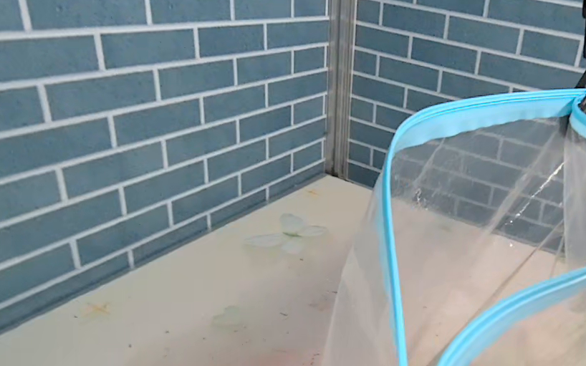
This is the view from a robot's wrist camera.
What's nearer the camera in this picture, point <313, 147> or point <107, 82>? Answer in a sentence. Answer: Point <107, 82> is nearer.
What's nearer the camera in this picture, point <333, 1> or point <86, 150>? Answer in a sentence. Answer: Point <86, 150> is nearer.
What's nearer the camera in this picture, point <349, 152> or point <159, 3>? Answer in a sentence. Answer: Point <159, 3> is nearer.
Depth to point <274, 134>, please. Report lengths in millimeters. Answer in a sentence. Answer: The depth is 846mm.
